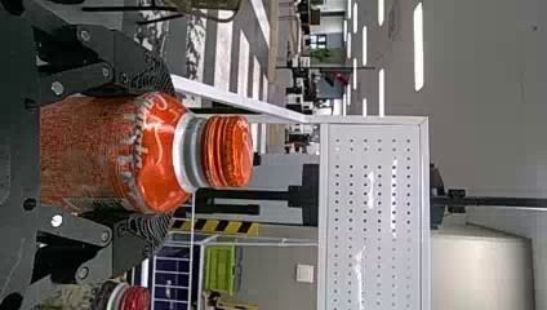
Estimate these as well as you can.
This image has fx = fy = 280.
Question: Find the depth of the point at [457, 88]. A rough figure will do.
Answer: It's roughly 306 centimeters from the lens.

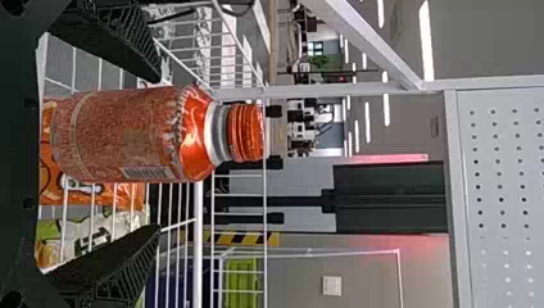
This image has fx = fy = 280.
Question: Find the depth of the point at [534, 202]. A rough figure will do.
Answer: It's roughly 34 centimeters from the lens.

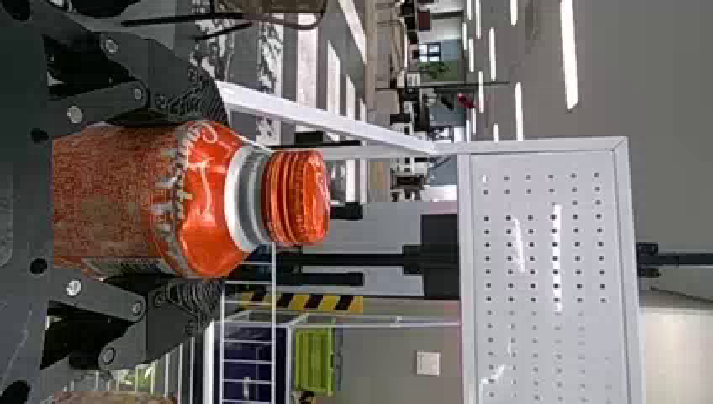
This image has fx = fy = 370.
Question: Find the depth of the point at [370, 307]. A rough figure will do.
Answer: It's roughly 212 centimeters from the lens.

